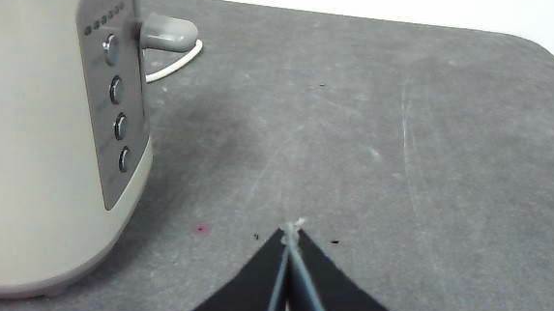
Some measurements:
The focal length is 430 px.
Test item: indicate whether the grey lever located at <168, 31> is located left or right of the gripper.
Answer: left
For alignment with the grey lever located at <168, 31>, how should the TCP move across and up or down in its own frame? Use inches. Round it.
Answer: left 3 inches, up 2 inches
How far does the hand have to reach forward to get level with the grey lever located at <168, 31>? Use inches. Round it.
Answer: 5 inches
